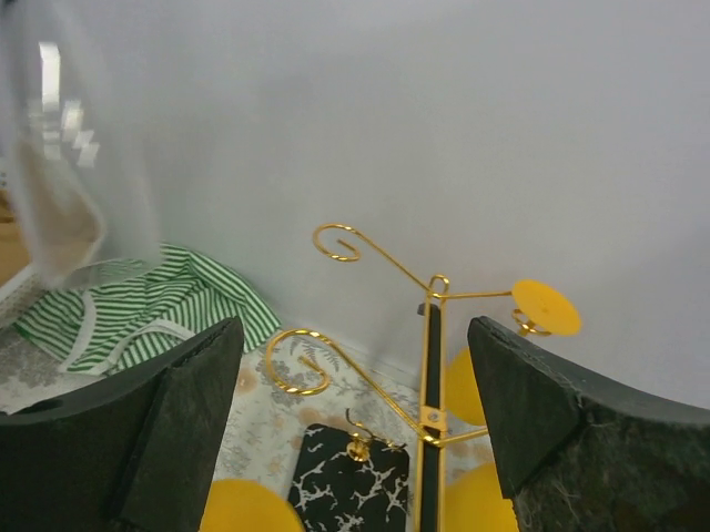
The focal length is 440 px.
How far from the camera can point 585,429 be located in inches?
2.90

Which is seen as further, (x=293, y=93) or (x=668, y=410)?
(x=293, y=93)

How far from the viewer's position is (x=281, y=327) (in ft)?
2.25

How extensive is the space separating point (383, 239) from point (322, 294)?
149mm

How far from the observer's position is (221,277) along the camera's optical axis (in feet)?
2.19

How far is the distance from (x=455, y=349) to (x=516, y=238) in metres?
0.21

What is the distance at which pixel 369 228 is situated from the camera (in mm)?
555

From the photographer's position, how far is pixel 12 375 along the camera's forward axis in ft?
1.70

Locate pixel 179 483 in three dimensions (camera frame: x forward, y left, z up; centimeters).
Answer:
(9.7, 4.1, -4.8)

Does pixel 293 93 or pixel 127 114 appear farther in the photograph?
pixel 127 114

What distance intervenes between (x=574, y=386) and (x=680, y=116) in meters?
0.42

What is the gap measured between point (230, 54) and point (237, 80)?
0.03 meters

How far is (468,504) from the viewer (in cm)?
36.8

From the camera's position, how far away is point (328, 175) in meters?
0.53

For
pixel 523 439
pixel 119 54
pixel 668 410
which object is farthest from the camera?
pixel 119 54

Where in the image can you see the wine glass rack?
(430, 389)

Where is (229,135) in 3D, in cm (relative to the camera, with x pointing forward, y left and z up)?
(53.6, 16.1, 16.8)

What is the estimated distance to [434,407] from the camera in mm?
311
